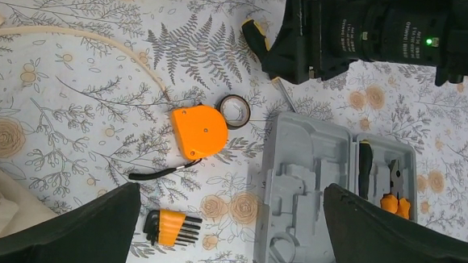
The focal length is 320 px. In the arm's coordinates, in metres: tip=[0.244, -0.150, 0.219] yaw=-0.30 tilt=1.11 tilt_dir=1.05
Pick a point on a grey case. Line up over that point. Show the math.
Grey case: pixel (311, 155)
Going straight down, the gripper lands at: (153, 202)
Error right in the image ≈ 0.203 m
Error up in the image ≈ 0.065 m
Image right, in the arm's axes = (cos(yaw), sin(yaw)) = (cos(-0.30), sin(-0.30)) = (0.955, -0.296)
Image up, in the arm's axes = (-sin(yaw), cos(yaw)) = (0.296, 0.955)
Move = error right × image right + error up × image up = 0.203 × (0.955, -0.296) + 0.065 × (0.296, 0.955) = (0.213, 0.002) m
Goal = tip + move = (0.244, -0.150) + (0.213, 0.002) = (0.457, -0.148) m
Distance to move = √(0.213² + 0.002²) = 0.213 m
Lined up already (within 0.02 m)? 0.213 ≥ 0.02, so no
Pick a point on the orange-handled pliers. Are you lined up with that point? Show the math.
Orange-handled pliers: pixel (393, 202)
Going straight down, the gripper lands at: (153, 202)
Error right in the image ≈ 0.329 m
Error up in the image ≈ 0.003 m
Image right, in the arm's axes = (cos(yaw), sin(yaw)) = (cos(-0.30), sin(-0.30)) = (0.955, -0.296)
Image up, in the arm's axes = (-sin(yaw), cos(yaw)) = (0.296, 0.955)
Move = error right × image right + error up × image up = 0.329 × (0.955, -0.296) + 0.003 × (0.296, 0.955) = (0.315, -0.095) m
Goal = tip + move = (0.244, -0.150) + (0.315, -0.095) = (0.559, -0.245) m
Distance to move = √(0.315² + (-0.095)²) = 0.329 m
Lined up (within 0.02 m)? 0.329 ≥ 0.02, so no
